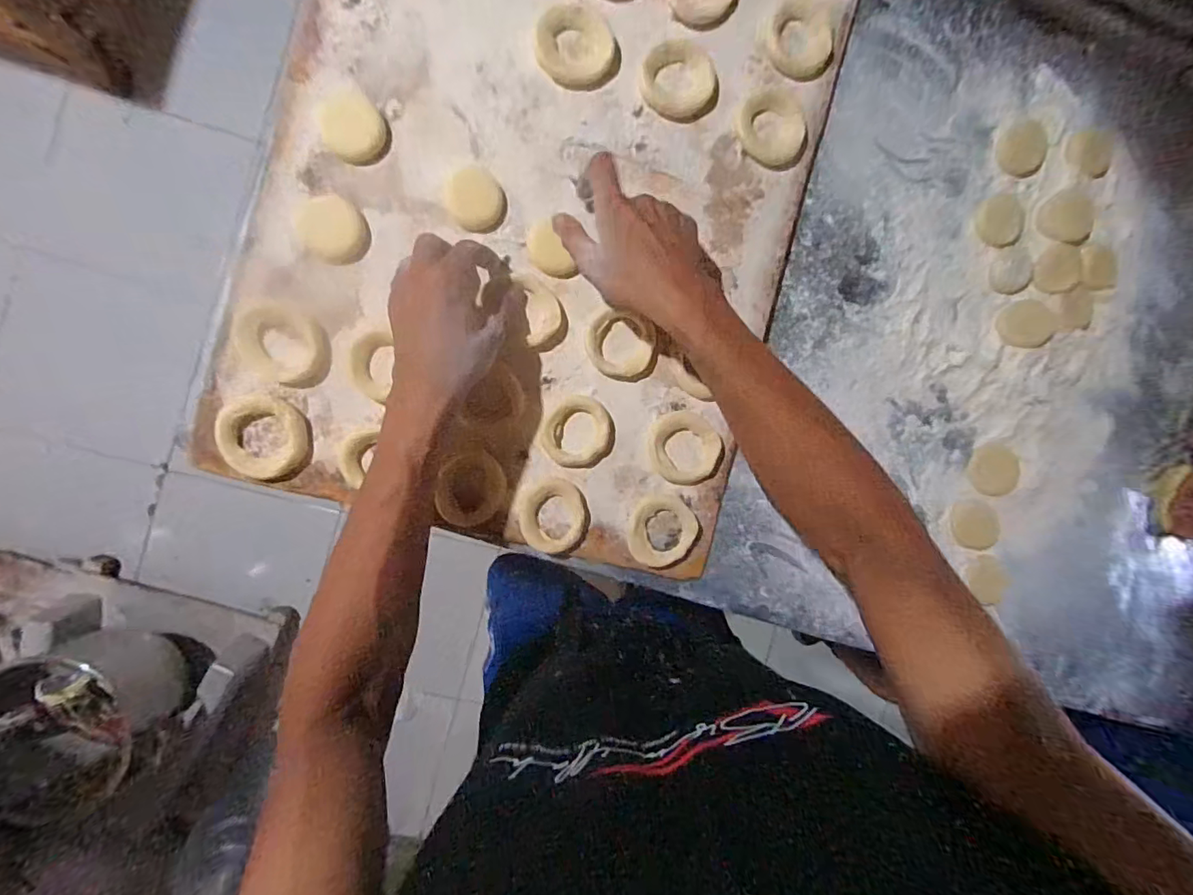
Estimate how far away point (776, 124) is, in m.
0.450
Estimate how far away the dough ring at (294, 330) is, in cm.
39.5
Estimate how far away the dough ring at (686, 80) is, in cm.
43.3
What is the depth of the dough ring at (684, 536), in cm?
44.6
